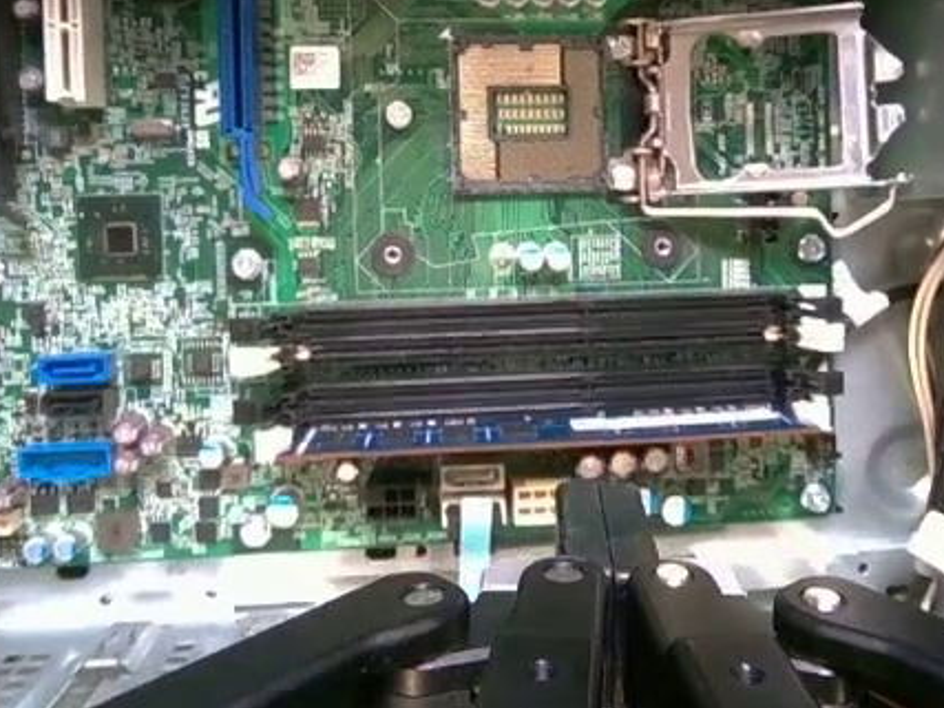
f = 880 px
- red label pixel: Not in view
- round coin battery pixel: No round coin battery in this image
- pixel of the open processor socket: column 531, row 113
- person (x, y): No person in this image
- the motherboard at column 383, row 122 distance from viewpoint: 24 cm
